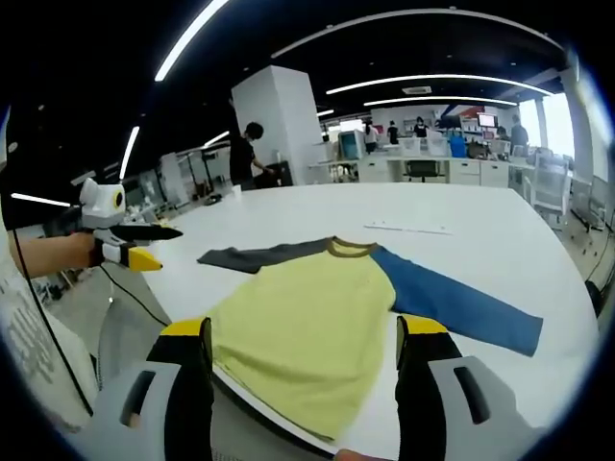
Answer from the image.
Between the spot at pixel [209, 263] and the shirt at [298, 327], the object deeper in the scene is the spot at pixel [209, 263].
Between the spot at pixel [320, 207] and the spot at pixel [340, 347], the object deeper in the scene is the spot at pixel [320, 207].
Between the spot at pixel [306, 396] and the spot at pixel [257, 96], the object deeper in the scene is the spot at pixel [257, 96].
Between the spot at pixel [450, 186] and the spot at pixel [358, 143], the object deeper in the scene is the spot at pixel [358, 143].
distance from the shirt at [298, 327] to the spot at pixel [257, 96] is roughly 351 cm
